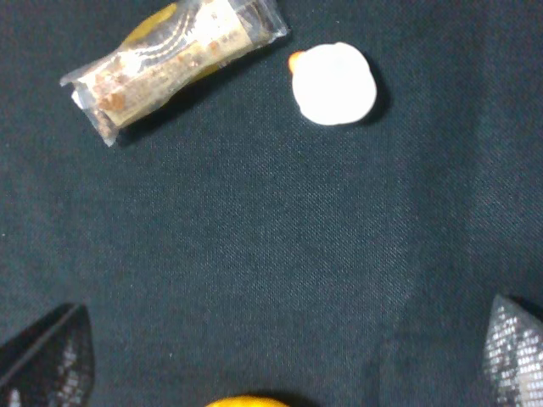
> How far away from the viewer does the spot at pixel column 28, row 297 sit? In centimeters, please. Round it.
36 centimeters
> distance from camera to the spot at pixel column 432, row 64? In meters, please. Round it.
0.31 meters
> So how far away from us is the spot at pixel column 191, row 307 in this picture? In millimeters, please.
350 millimeters
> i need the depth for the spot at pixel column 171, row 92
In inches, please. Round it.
12 inches
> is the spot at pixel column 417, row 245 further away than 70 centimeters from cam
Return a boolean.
false
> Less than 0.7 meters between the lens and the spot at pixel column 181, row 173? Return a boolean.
true
